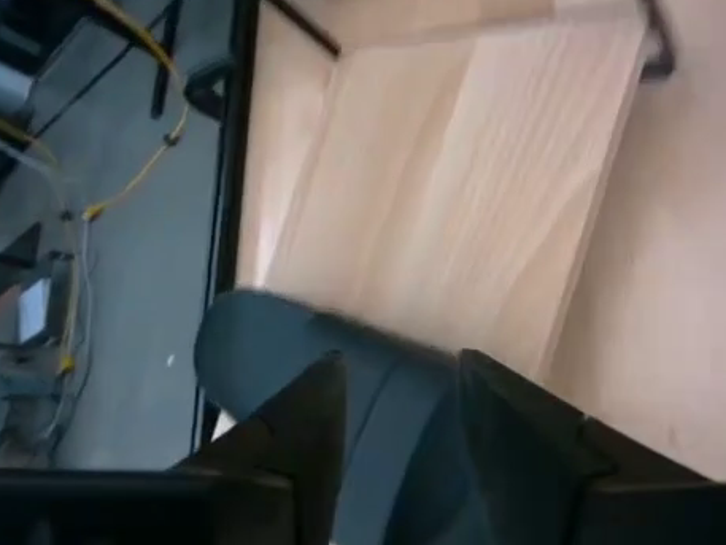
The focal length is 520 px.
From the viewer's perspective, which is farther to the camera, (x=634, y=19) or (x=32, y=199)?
(x=32, y=199)

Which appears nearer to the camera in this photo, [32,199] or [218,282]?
[218,282]

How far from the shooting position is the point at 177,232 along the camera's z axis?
2.22 m

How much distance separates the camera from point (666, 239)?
0.23 m

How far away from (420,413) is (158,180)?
2526mm

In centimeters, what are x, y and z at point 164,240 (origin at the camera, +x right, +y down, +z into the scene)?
(-88.2, -14.1, 227.5)

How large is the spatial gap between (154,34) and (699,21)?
10.479 feet

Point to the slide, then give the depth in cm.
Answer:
[394,453], 19.3 cm

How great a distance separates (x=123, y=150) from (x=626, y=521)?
3182 mm

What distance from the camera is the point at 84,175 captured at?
10.256 ft

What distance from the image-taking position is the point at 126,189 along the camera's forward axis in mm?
2676

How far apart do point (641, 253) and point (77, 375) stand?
109.70 inches

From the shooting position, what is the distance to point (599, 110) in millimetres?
227

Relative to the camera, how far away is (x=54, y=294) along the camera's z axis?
9.019 feet

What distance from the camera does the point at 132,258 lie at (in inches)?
95.63

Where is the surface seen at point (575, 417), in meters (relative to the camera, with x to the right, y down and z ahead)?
(0.030, 0.020, 0.072)

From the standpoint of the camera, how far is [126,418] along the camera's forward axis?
83.18 inches

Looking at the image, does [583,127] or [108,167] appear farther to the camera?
[108,167]
